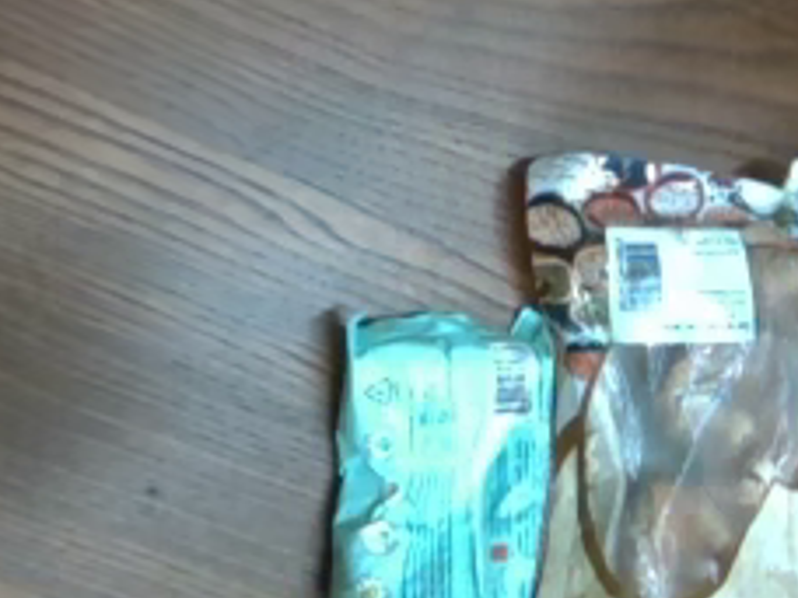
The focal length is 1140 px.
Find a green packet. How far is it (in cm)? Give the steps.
Pixel: (449, 379)
Opposite edges: (342, 487), (545, 495)
Size in the image = √((545 − 342)² + (495 − 487)²) = 203 px
Actual size ≈ 6.9 cm
Depth = focal length × actual size / size in the image = 1140 × 6.9 / 203 = 38.7 cm
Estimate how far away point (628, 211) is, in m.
0.387
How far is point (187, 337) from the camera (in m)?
0.388
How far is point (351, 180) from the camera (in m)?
0.396
